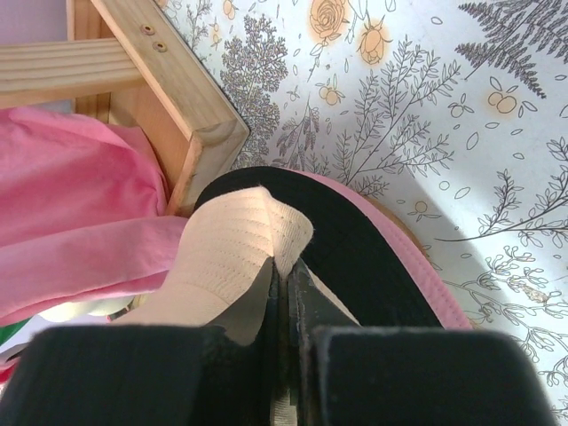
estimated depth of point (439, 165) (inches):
8
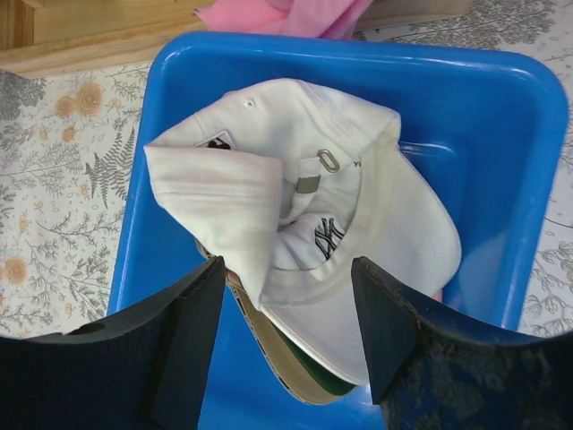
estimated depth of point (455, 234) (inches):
12
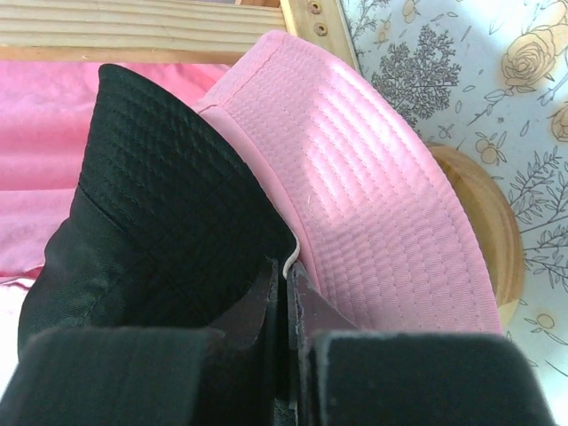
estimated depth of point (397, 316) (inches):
5
